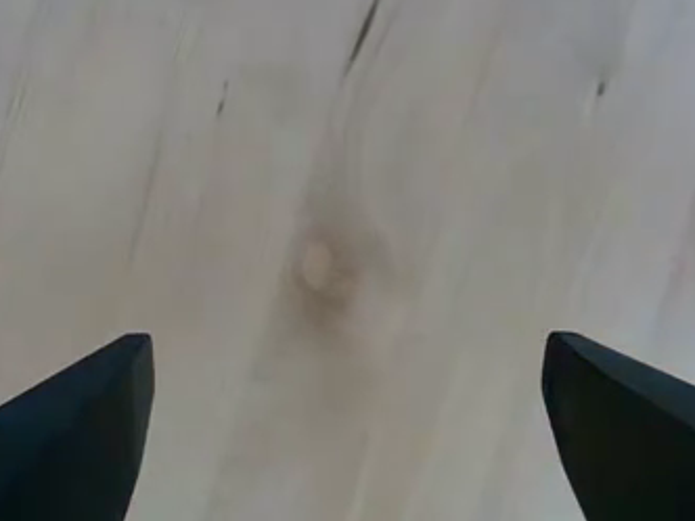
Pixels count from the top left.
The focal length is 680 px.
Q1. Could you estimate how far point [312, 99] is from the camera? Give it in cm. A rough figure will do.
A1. around 22cm

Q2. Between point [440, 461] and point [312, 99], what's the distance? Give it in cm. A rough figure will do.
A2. around 13cm

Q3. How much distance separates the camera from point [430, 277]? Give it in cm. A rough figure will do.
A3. around 24cm

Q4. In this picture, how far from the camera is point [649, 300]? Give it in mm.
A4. around 262mm

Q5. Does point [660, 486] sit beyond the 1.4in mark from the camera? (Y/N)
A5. Y

